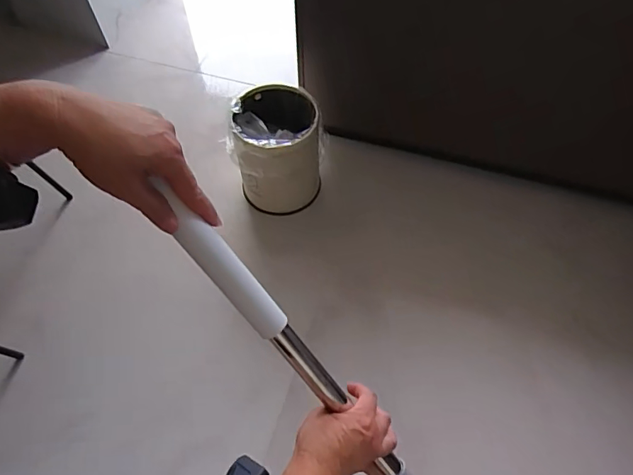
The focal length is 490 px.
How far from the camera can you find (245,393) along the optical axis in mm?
1419

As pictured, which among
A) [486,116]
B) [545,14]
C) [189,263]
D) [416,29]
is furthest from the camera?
[189,263]

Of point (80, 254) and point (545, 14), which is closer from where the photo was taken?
point (545, 14)

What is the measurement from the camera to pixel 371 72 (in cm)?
140.0

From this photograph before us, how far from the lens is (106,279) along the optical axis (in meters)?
1.51

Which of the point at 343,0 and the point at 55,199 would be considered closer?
the point at 343,0

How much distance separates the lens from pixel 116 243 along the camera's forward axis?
154.5 cm

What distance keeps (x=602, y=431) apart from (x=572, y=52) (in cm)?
101.3

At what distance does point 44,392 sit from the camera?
1346 mm

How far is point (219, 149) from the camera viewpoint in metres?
1.56

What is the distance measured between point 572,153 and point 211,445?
1285 mm

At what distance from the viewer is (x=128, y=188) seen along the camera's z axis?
36.2 centimetres

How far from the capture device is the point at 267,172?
4.272 feet

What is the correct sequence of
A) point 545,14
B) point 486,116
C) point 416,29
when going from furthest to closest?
point 486,116 > point 416,29 > point 545,14

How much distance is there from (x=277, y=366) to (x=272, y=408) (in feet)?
0.40

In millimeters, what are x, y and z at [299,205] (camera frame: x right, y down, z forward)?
(-53, -99, 1500)

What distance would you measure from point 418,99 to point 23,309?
1.30 m

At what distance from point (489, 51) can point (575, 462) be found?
1141 millimetres

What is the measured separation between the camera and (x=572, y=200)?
144.8cm

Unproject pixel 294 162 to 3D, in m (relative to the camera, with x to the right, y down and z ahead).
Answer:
(-0.060, -0.200, 1.315)

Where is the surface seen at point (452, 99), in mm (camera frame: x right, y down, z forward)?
(390, -395, 1407)

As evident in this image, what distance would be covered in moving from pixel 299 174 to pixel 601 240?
2.926 ft

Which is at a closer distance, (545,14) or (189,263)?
(545,14)
